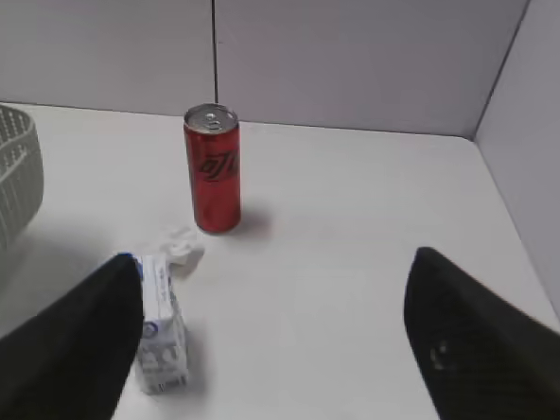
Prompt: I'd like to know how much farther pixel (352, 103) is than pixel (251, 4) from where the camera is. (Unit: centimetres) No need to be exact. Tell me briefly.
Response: Estimated 9 cm.

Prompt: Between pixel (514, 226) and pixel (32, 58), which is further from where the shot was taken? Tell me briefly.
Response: Probably pixel (32, 58).

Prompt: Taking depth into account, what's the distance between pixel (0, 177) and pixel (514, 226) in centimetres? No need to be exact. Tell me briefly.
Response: About 52 cm apart.

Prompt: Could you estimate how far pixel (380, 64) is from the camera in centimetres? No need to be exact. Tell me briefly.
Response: 60 cm, roughly.

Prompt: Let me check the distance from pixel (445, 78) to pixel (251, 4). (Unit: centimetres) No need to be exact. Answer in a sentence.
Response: They're about 27 cm apart.

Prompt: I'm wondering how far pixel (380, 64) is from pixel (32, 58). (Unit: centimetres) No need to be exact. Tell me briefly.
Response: Around 47 cm, point to point.

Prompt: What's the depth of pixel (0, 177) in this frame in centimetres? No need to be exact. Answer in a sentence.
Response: It's 38 cm away.

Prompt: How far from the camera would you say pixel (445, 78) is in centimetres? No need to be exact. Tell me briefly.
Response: Around 61 cm.

